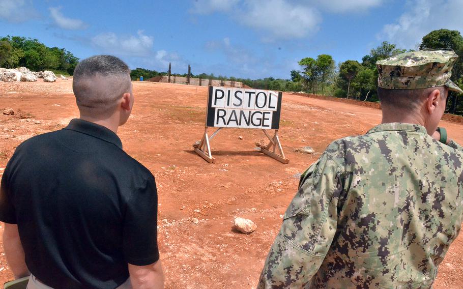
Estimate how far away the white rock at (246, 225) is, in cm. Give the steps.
Edge pixels: (233, 221), (256, 227)
Physical size ≈ 32.1 cm
Size in the image = √((256 − 233)² + (227 − 221)²) = 24 px
Focal length ≈ 340 px
Distance = focal length × physical size ÷ size in the image = 340 × 32.1 ÷ 24 = 454.8 cm
